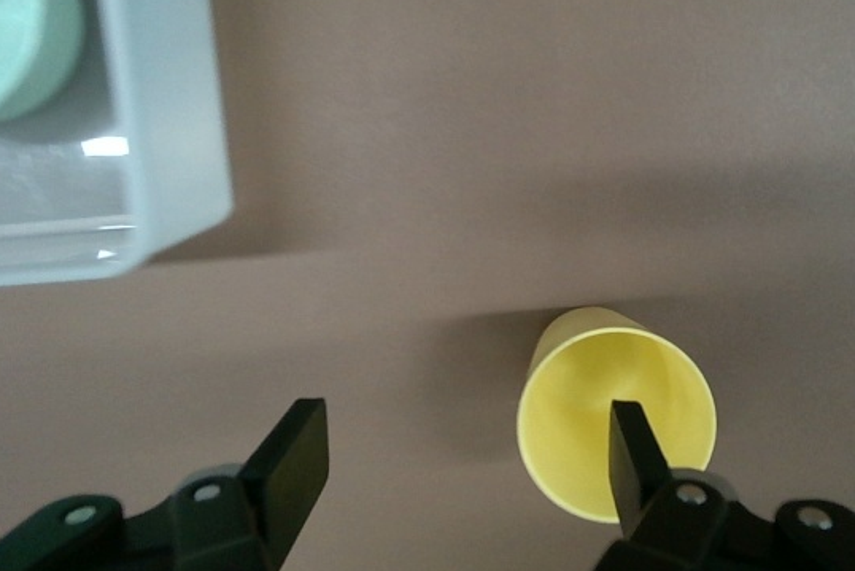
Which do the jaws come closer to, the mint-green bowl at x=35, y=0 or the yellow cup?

The yellow cup

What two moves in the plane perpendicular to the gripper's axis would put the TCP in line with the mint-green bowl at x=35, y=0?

Left 18.9 cm, then up 14.4 cm

